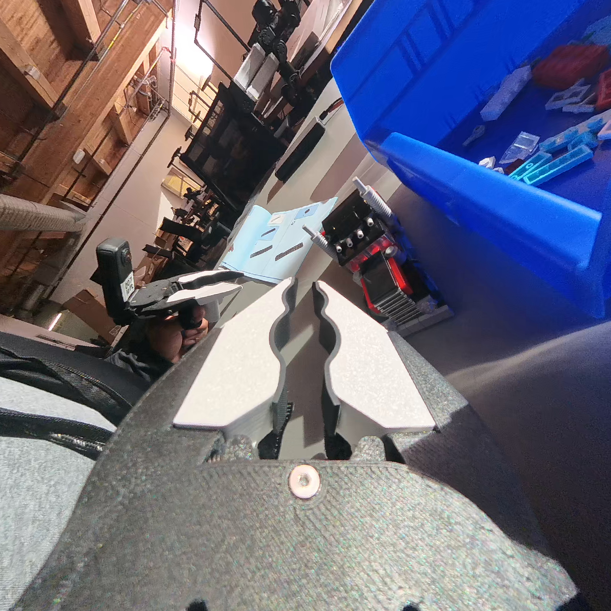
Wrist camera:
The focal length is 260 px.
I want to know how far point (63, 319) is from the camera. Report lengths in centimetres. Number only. 500.0
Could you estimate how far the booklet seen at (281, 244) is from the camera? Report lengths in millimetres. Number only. 377
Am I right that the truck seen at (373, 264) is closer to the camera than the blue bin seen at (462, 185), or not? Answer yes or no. no
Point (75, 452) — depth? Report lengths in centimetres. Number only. 22.3
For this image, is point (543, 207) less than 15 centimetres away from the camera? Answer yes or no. yes
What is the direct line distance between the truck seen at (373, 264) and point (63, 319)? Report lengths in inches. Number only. 267.6
